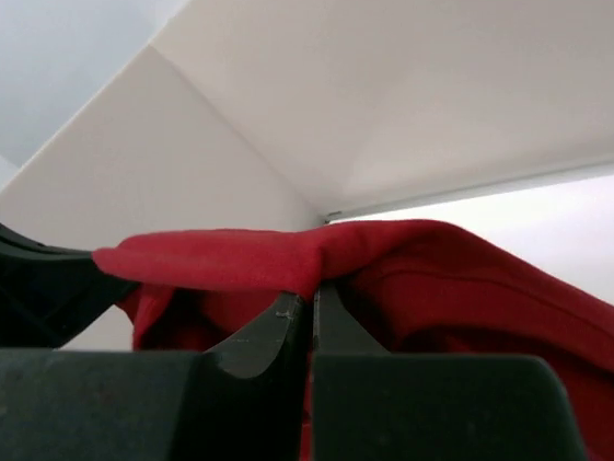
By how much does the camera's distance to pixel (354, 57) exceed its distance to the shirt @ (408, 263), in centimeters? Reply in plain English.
The distance from the camera to pixel (354, 57) exceeds that to the shirt @ (408, 263) by 52.3 centimeters.

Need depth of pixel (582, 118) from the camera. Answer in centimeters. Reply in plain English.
Relative to the camera, pixel (582, 118) sits at a depth of 59.4 centimeters.

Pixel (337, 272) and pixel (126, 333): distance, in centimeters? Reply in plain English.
Measured in 3D, the distance from pixel (337, 272) to pixel (126, 333) is 73.9 centimeters.

